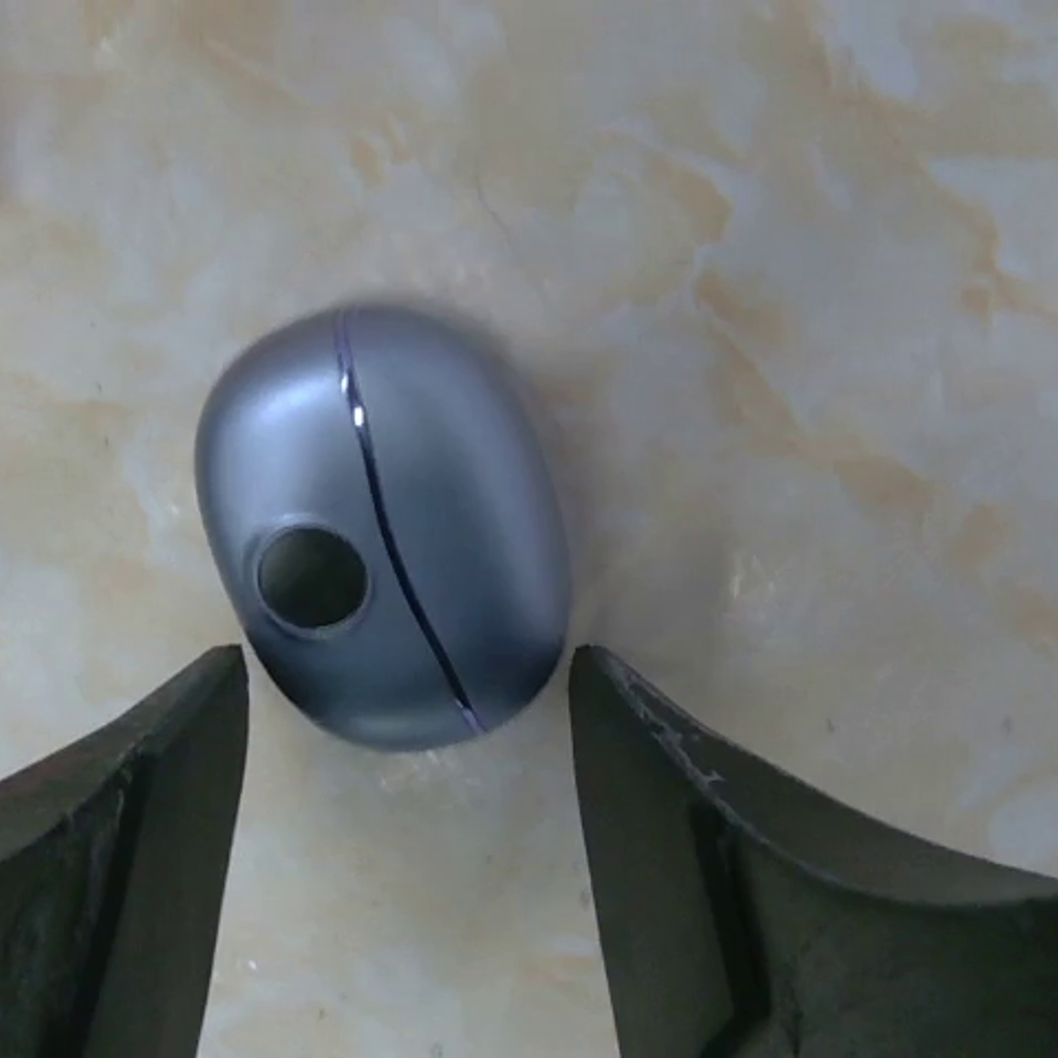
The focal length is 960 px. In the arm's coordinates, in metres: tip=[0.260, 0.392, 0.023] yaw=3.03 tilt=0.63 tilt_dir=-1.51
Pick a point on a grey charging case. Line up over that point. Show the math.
Grey charging case: pixel (382, 521)
Where the gripper would land: (409, 666)
Offset right in the picture ≈ 0.000 m
Offset up in the picture ≈ 0.029 m
Picture right, in the arm's axes = (cos(yaw), sin(yaw)) = (cos(3.03), sin(3.03)) = (-0.994, 0.111)
Picture up, in the arm's axes = (-sin(yaw), cos(yaw)) = (-0.111, -0.994)
Move = offset right * picture right + offset up * picture up = 0.000 * (-0.994, 0.111) + 0.029 * (-0.111, -0.994) = (-0.003, -0.029) m
Target = tip + move = (0.260, 0.392) + (-0.003, -0.029) = (0.257, 0.363) m
Length of the move = sqrt((-0.003)^2 + (-0.029)^2) = 0.029 m
Lined up before the move (within 0.02 m)? 0.029 >= 0.02, so no
